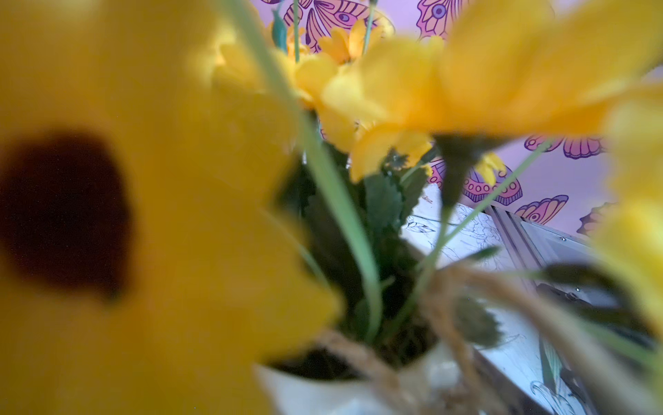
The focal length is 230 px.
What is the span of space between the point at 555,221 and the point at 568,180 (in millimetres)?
85

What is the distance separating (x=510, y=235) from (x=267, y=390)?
502 mm

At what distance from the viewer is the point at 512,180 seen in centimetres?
45.6

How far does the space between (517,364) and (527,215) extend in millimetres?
368

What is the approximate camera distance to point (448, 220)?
8.1 cm

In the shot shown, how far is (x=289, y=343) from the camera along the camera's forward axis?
0.203 feet

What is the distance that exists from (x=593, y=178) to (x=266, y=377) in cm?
62.1

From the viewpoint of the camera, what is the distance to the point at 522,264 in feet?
1.156

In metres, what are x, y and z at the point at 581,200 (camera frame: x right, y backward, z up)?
(0.492, -0.436, 0.004)

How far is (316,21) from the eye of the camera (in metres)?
0.452

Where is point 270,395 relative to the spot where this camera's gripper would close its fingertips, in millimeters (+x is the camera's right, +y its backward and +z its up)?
(-13, 37, 5)

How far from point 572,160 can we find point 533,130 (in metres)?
0.542

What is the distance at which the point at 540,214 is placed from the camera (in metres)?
0.468

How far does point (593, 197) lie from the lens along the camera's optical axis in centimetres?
42.8

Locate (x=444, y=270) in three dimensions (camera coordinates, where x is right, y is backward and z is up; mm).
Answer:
(43, -80, -22)

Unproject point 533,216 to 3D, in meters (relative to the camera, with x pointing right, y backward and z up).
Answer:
(0.436, -0.473, -0.026)

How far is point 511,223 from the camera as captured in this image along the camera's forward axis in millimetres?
446

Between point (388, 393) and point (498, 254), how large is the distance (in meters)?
0.393

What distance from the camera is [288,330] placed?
6.2 cm
